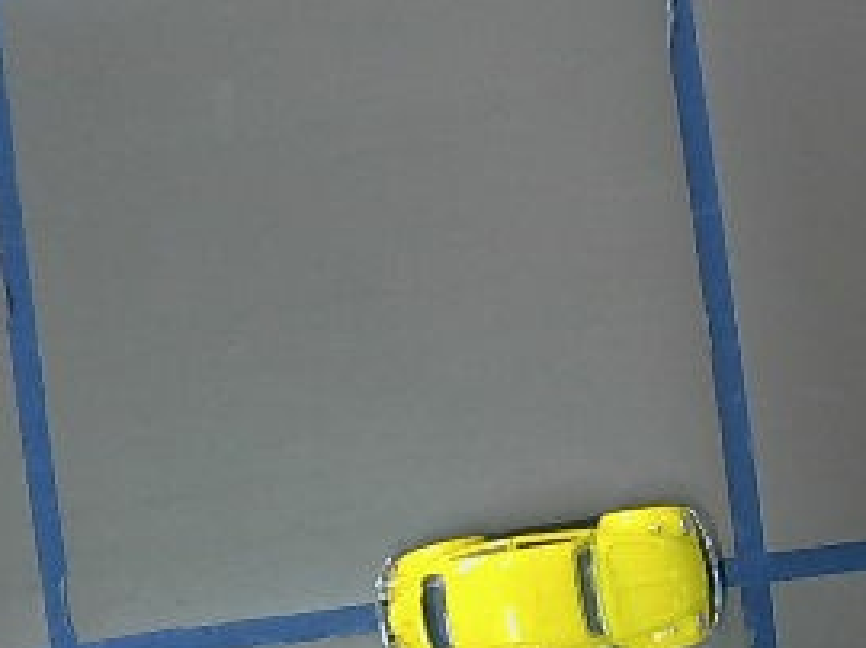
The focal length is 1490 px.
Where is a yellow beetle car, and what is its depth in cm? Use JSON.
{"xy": [476, 607], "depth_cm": 47.1}
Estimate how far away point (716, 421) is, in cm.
50.4
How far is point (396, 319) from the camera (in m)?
0.51
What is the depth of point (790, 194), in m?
0.50
